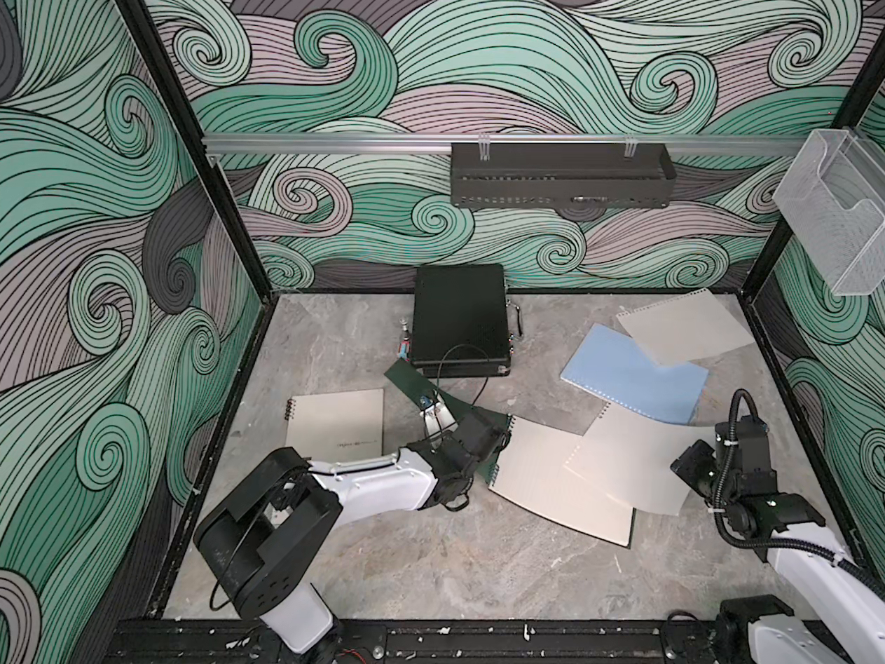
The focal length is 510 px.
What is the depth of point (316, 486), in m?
0.494
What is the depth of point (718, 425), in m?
0.695
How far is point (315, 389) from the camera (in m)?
1.058
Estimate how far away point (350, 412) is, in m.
1.019
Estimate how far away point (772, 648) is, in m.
0.599
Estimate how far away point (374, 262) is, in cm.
124.2
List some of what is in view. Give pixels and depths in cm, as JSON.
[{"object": "torn lined paper page", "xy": [679, 331], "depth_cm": 116.8}, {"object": "black hard case", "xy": [460, 315], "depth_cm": 113.5}]
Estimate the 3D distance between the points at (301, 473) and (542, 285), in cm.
86.8
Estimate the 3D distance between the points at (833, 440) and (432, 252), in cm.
90.6
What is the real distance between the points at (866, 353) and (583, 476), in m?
0.550
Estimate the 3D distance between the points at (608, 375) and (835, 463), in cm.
45.4
